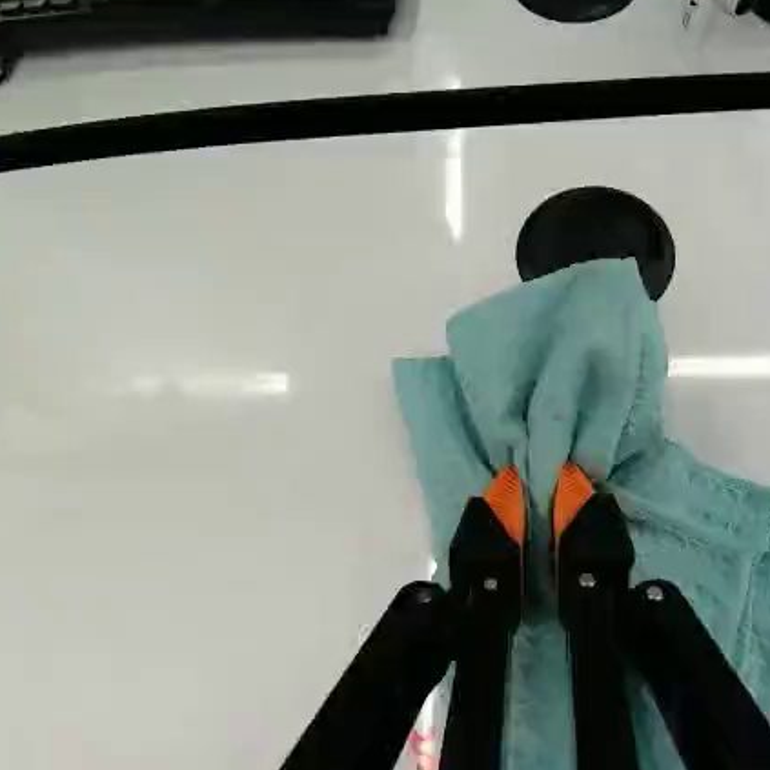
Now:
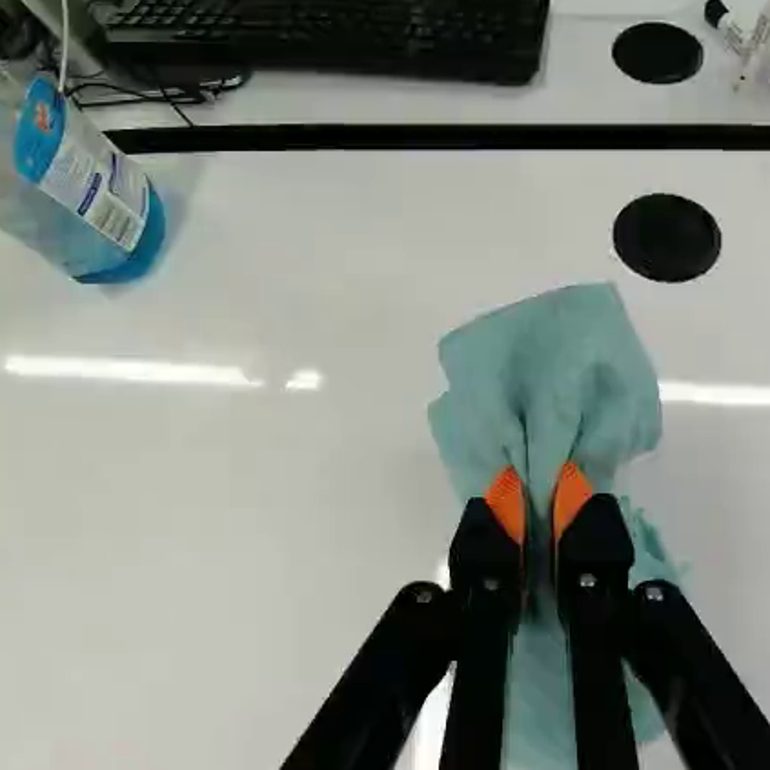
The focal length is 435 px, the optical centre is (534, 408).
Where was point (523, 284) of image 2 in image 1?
[387, 343]
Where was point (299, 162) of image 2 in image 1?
[72, 180]
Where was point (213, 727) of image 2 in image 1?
out of view
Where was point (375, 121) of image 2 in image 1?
[176, 108]
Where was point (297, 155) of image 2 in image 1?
[70, 170]
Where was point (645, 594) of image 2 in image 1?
on the gripper
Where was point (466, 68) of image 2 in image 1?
[298, 18]
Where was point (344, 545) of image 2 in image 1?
out of view
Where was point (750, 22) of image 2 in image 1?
out of view
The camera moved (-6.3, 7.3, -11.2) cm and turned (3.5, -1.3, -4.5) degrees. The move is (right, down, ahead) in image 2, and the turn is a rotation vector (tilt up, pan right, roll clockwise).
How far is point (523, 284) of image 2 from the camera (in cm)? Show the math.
Same point in image 1: (387, 343)
Lens distortion: small
With the camera's turn undone = (387, 343) rotated by (-3.5, 1.3, 4.5) degrees = (403, 360)
Shift in x = 403 - 523 = -120 px
Pixels from centre = 403 - 534 = -131 px
Depth = (focal length × move right - pixels from centre × move ahead) / shift = (435 × (-6.3) - (-131) × (-11.2)) / (-120) = (-2740.5 - 1467.2) / (-120) = -4207.7 / (-120) = 35.1 cm
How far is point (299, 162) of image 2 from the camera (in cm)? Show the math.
Same point in image 1: (72, 180)
Lens distortion: too large to triangulate
Depth by eye ≈ 39.7 cm
